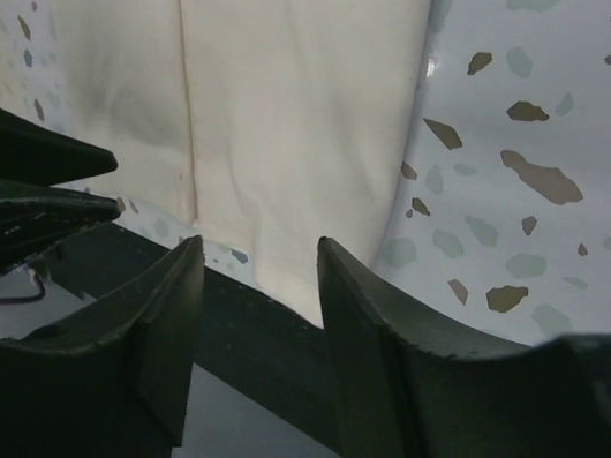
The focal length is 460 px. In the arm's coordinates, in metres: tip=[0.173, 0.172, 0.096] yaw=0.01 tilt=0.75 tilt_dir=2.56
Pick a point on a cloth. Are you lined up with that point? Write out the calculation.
Cloth: pixel (243, 39)
Going straight down, the gripper lands at: (375, 157)
Gap right in the image ≈ -0.075 m
Gap up in the image ≈ 0.046 m
Image right, in the arm's axes = (cos(yaw), sin(yaw)) = (cos(0.01), sin(0.01)) = (1.000, 0.010)
Image up, in the arm's axes = (-sin(yaw), cos(yaw)) = (-0.010, 1.000)
Move = gap right × image right + gap up × image up = -0.075 × (1.000, 0.010) + 0.046 × (-0.010, 1.000) = (-0.075, 0.045) m
New position = tip + move = (0.173, 0.172) + (-0.075, 0.045) = (0.098, 0.217) m
Distance to move = √((-0.075)² + 0.045²) = 0.087 m
Lined up (within 0.02 m)? 0.087 ≥ 0.02, so no
